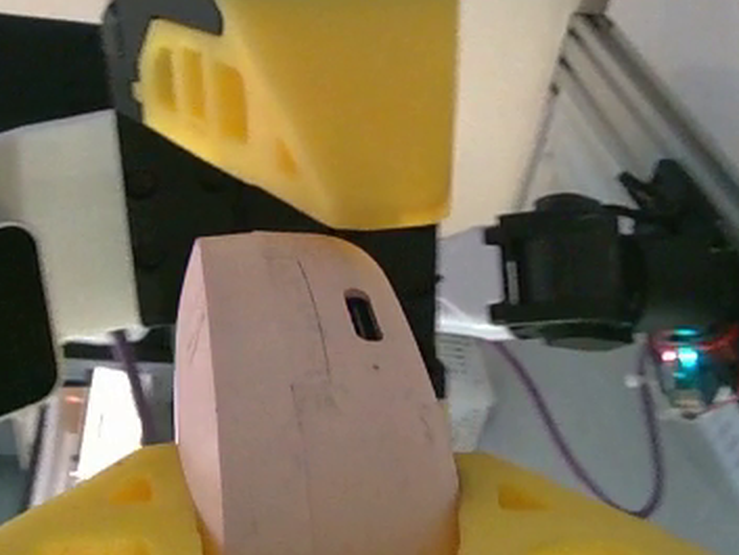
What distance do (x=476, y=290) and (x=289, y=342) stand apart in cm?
40.9

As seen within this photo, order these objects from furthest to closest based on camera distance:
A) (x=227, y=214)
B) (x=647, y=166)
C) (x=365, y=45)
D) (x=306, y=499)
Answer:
(x=647, y=166), (x=227, y=214), (x=365, y=45), (x=306, y=499)

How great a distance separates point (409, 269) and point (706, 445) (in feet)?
1.458

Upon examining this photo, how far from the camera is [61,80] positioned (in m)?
0.214

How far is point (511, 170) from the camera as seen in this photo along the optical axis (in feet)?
2.779

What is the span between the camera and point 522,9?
2.385ft

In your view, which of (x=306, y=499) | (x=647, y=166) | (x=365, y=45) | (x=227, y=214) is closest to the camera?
(x=306, y=499)

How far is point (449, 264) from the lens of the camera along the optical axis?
49.5 centimetres

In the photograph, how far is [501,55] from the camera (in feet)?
2.479

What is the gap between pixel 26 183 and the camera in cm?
17.1

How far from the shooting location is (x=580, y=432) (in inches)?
28.84

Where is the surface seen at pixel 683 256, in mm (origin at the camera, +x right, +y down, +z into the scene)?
(188, -14, 504)

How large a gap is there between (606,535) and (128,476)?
0.149ft

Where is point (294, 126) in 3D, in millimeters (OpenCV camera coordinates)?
(-9, -18, 98)

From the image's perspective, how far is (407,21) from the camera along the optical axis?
97mm

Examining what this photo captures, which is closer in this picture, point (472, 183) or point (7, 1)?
point (7, 1)

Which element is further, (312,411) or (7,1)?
(7,1)

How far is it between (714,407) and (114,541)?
0.524 metres

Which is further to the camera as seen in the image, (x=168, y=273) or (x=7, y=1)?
(x=7, y=1)

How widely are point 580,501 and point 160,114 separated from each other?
8.6cm

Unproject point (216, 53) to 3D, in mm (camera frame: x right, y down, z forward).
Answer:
(-20, -29, 104)

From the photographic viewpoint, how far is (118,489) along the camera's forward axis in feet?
0.267

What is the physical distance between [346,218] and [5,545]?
5.3 centimetres
